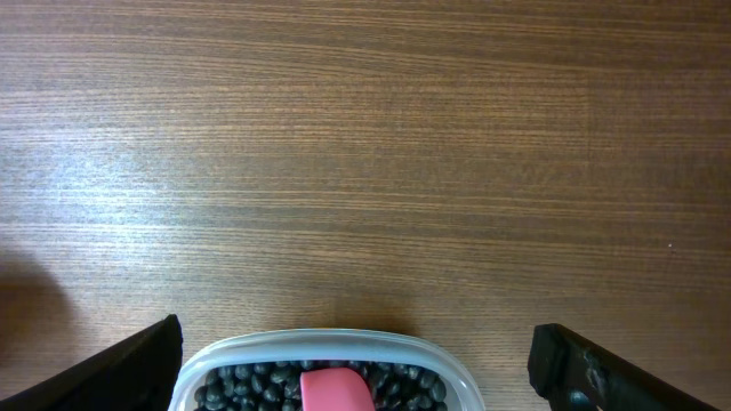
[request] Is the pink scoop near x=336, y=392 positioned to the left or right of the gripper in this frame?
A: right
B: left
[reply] B
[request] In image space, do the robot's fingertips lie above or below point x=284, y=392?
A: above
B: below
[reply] A
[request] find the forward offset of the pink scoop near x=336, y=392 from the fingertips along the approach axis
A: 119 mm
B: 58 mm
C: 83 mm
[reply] B
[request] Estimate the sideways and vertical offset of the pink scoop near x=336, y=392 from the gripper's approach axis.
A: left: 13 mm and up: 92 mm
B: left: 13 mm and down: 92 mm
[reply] B
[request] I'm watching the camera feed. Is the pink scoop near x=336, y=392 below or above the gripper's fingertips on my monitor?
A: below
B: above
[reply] A
